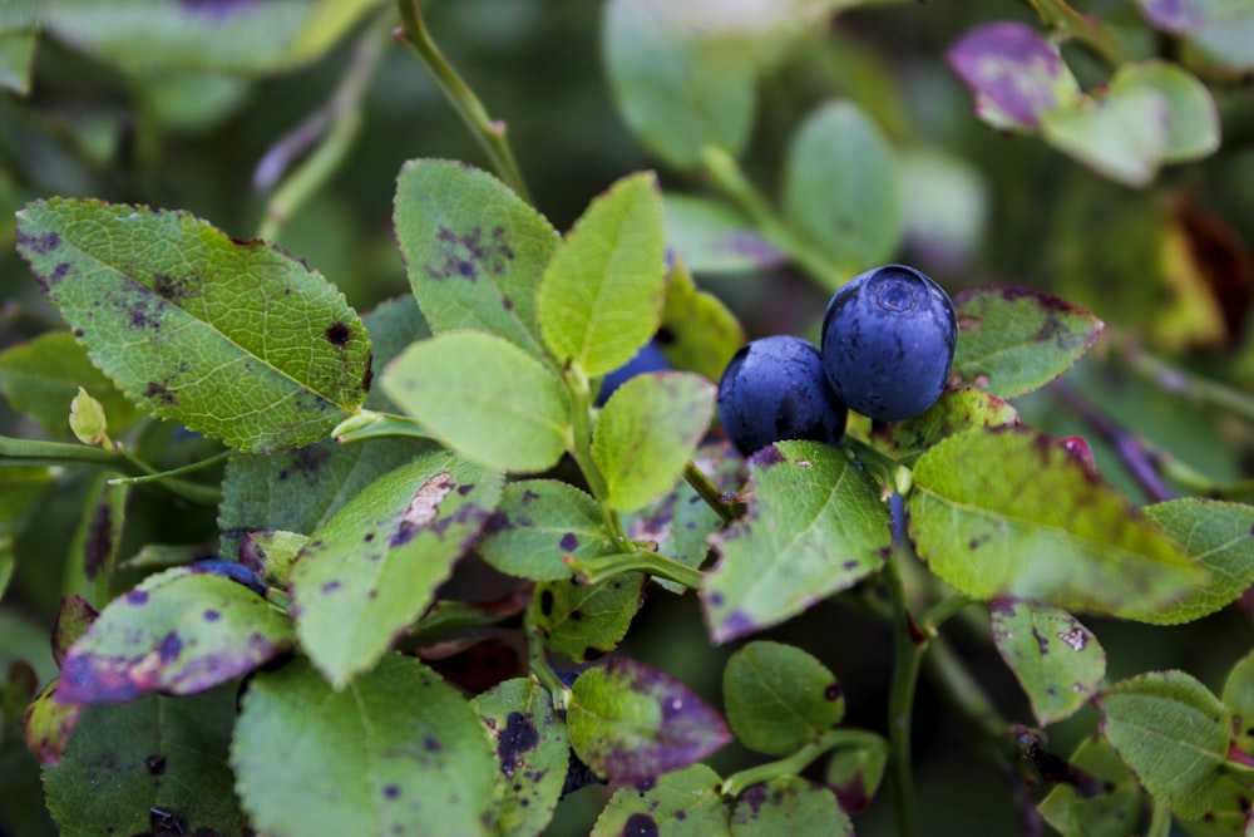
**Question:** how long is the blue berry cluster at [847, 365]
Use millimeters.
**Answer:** 15mm

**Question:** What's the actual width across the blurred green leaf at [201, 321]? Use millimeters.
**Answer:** 12mm

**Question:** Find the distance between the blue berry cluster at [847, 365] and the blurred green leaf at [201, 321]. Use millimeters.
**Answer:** 38mm

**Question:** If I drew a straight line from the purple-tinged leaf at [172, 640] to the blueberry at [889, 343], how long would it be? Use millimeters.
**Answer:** 43mm

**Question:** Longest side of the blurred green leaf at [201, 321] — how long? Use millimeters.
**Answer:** 23mm

